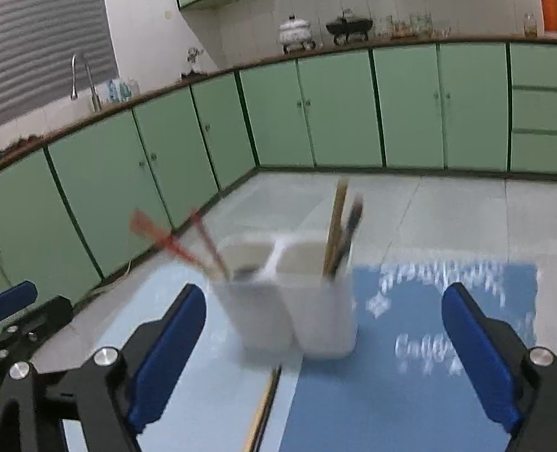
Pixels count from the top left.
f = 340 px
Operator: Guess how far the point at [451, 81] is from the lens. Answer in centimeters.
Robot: about 145.0 centimeters
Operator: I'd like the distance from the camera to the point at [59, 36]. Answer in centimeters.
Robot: about 152.7 centimeters
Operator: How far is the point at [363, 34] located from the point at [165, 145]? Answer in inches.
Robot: about 53.8 inches
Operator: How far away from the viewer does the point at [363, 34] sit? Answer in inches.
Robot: about 71.8 inches
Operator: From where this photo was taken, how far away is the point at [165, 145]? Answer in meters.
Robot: about 1.732 meters
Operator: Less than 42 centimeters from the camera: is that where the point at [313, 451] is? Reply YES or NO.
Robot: YES
